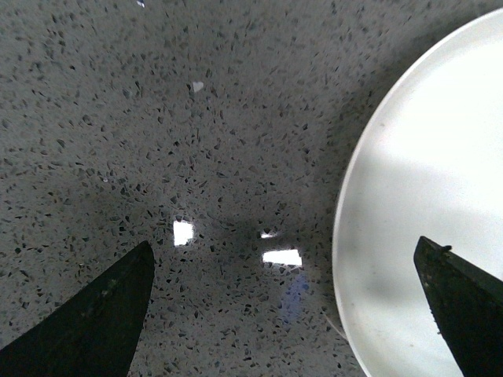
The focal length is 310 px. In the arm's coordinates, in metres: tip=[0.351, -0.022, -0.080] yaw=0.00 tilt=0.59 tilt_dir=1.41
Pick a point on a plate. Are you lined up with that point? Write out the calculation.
Plate: at (425, 173)
Spot straight below the gripper: (268, 241)
Offset right in the picture: about 0.067 m
Offset up in the picture: about 0.030 m
Picture right, in the arm's axes = (cos(yaw), sin(yaw)) = (cos(0.00), sin(0.00)) = (1.000, 0.000)
Picture up, in the arm's axes = (-sin(yaw), cos(yaw)) = (0.000, 1.000)
Move = offset right * picture right + offset up * picture up = 0.067 * (1.000, 0.000) + 0.030 * (0.000, 1.000) = (0.067, 0.030) m
Goal = tip + move = (0.351, -0.022) + (0.067, 0.030) = (0.418, 0.008) m
Distance to move = sqrt(0.067^2 + 0.030^2) = 0.073 m
Lined up (within 0.02 m)? 0.073 >= 0.02, so no
